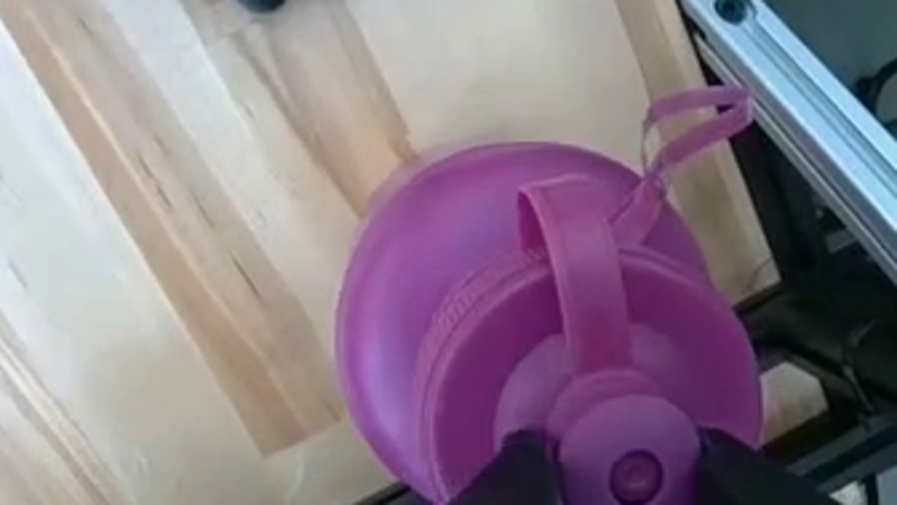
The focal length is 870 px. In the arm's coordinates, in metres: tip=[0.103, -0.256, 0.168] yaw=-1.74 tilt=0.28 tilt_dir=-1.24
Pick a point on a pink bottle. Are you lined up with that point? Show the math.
Pink bottle: pixel (545, 356)
Where the gripper would land: (626, 460)
Offset right in the image ≈ -0.009 m
Offset up in the image ≈ 0.012 m
Image right, in the arm's axes = (cos(yaw), sin(yaw)) = (cos(-1.74), sin(-1.74)) = (-0.168, -0.986)
Image up, in the arm's axes = (-sin(yaw), cos(yaw)) = (0.986, -0.168)
Move = offset right × image right + offset up × image up = -0.009 × (-0.168, -0.986) + 0.012 × (0.986, -0.168) = (0.013, 0.007) m
Target = tip + move = (0.103, -0.256) + (0.013, 0.007) = (0.116, -0.249) m
Distance to move = √(0.013² + 0.007²) = 0.015 m
Lined up (within 0.02 m)? 0.015 < 0.02, so yes
